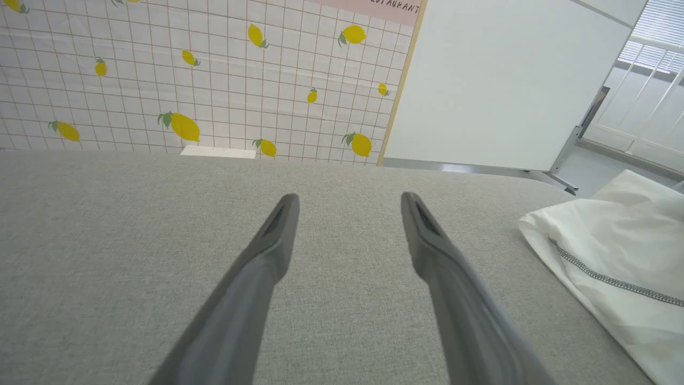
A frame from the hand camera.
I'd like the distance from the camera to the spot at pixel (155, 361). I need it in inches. About 6 in.
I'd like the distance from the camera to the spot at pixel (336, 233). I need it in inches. About 11 in.
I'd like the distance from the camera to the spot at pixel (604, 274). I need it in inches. About 11 in.
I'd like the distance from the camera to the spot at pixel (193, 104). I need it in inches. About 32 in.
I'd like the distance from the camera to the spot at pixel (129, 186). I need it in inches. About 12 in.
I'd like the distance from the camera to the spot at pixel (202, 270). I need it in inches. About 9 in.
